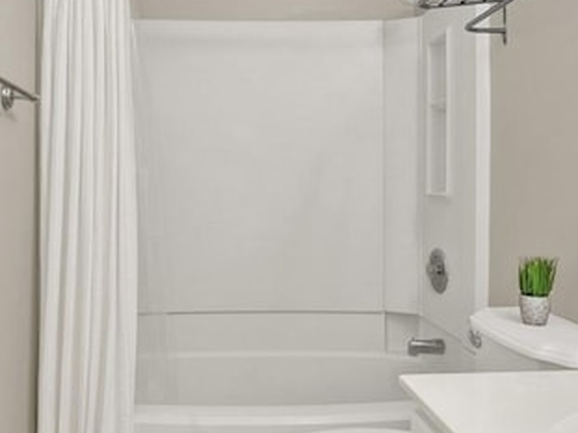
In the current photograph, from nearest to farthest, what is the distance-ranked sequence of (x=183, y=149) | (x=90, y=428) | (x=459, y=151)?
(x=90, y=428)
(x=459, y=151)
(x=183, y=149)

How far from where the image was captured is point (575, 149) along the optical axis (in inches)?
59.6

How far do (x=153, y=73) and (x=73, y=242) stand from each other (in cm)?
104

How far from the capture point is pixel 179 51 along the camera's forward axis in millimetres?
2515

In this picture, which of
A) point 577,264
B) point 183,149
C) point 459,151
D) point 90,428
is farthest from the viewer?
point 183,149

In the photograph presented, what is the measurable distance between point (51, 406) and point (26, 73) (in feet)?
3.46

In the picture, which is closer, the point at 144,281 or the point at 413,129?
the point at 144,281

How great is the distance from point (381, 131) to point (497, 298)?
980 millimetres

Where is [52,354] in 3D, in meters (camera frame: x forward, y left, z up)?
(1.76, 0.74, -0.43)

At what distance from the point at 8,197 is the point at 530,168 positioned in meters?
1.50

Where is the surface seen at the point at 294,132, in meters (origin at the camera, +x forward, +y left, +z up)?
(2.61, -0.02, 0.38)

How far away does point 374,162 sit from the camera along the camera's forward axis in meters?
2.65

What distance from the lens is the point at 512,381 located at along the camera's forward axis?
1.03 m

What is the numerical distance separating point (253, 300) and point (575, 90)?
157cm

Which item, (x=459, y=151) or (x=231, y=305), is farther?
(x=231, y=305)

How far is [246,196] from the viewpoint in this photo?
2596 mm

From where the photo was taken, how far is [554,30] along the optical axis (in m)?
1.58

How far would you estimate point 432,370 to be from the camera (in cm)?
238

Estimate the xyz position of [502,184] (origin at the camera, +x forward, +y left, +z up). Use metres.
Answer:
(1.89, -0.66, 0.10)

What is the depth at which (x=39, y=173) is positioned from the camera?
5.93ft

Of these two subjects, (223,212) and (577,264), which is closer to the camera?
(577,264)

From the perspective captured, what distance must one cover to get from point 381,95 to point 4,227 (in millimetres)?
1718

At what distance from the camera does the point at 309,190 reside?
8.62ft
